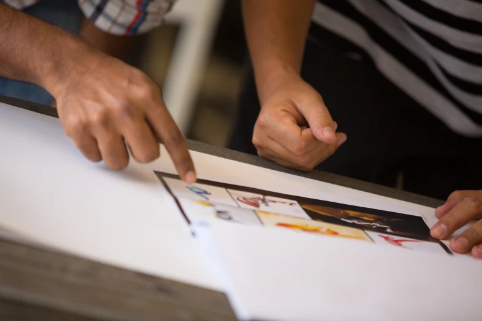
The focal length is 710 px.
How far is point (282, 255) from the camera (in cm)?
53.8
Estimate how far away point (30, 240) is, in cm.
48.7
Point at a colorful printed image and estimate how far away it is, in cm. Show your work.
Pixel: (298, 213)
Opposite edges: (157, 176), (450, 253)
Size in pixels = sqrt((450 - 157)^2 + (253 - 176)^2) = 303 px
Real size ≈ 27.0 cm
Depth = focal length * real size / size in pixels = 710 * 27.0 / 303 = 63.3 cm
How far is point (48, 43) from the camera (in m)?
0.66
